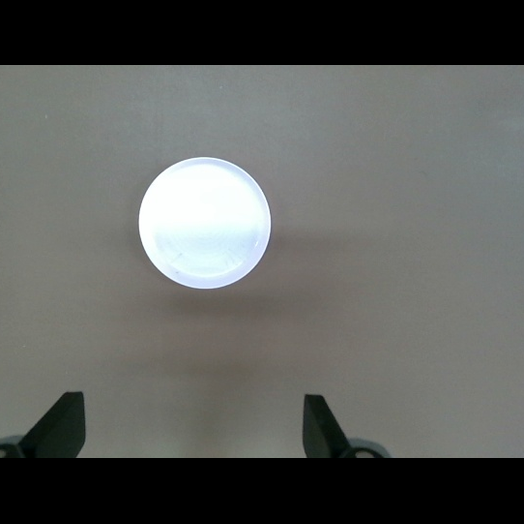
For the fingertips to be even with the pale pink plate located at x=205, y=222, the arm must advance 38.5 cm.
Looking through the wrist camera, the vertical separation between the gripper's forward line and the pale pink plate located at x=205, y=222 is 8.0 cm up.
